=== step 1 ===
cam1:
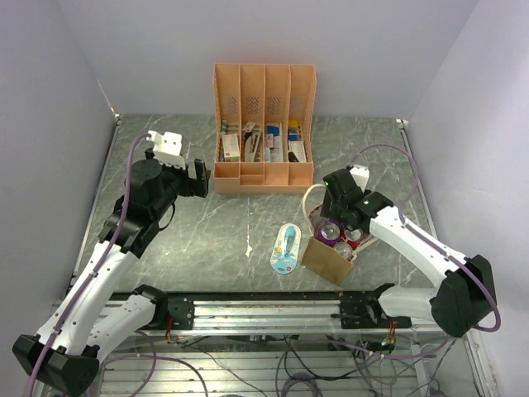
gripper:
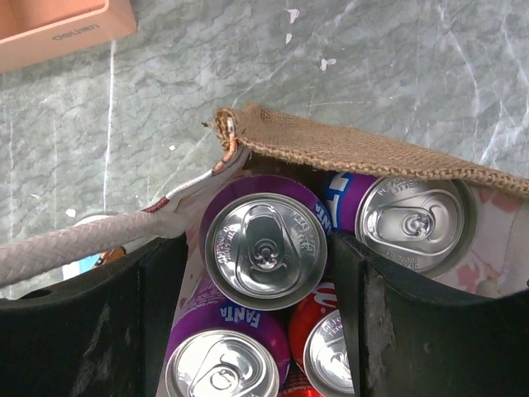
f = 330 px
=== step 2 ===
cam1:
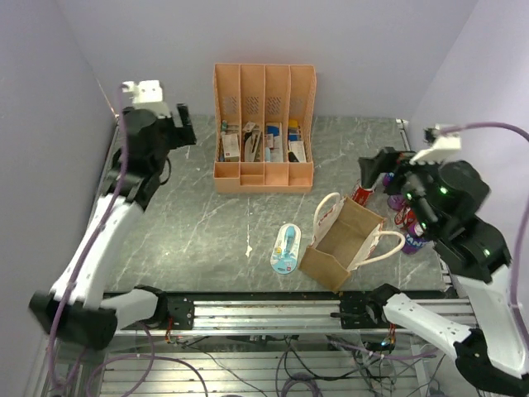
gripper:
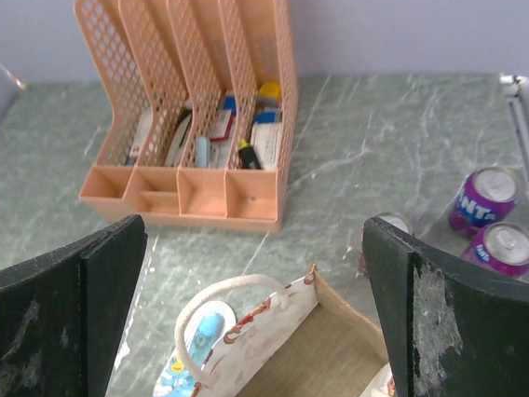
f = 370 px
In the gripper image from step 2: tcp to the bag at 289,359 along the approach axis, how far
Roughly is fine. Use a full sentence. Projected onto the approach axis, the distance from the fingertips to the bag at 289,359 comes to 44 mm.
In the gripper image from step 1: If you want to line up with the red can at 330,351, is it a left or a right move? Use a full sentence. Relative to the end effector, the red can at 330,351 falls on the right.
